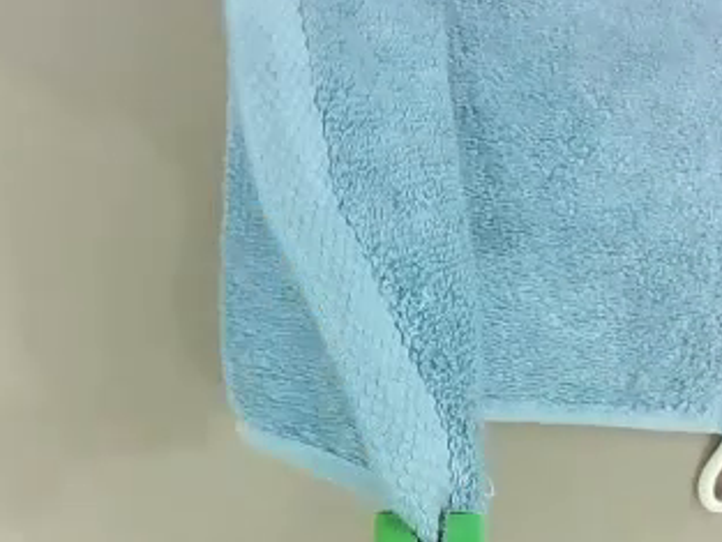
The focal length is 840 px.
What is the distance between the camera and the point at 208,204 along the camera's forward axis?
0.250 metres

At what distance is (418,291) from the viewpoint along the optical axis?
0.146 metres

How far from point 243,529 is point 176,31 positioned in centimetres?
16.3

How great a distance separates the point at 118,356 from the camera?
0.842ft

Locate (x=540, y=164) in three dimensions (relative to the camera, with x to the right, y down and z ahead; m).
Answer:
(0.055, -0.033, 0.252)

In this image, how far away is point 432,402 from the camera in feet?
0.461

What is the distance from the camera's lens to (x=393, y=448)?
0.457 feet

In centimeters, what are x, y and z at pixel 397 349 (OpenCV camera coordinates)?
(0.6, 1.3, 14.2)

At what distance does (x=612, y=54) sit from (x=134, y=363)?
0.178m

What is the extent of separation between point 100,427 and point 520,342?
5.48 inches

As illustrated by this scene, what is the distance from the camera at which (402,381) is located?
0.141 m

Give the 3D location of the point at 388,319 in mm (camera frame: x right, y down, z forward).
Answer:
(5, 8, 143)

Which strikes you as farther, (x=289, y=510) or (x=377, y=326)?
(x=289, y=510)

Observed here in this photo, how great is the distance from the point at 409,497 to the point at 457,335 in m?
0.029

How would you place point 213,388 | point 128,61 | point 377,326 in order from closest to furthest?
point 377,326
point 128,61
point 213,388

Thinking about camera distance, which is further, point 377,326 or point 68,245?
point 68,245

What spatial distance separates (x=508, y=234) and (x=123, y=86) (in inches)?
4.93

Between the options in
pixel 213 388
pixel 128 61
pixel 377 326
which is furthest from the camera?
pixel 213 388

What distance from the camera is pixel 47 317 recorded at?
0.252 meters

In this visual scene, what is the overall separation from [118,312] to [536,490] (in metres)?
0.153

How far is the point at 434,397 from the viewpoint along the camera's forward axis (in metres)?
0.141

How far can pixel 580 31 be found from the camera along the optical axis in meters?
0.246

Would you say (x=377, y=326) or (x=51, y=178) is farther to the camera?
(x=51, y=178)
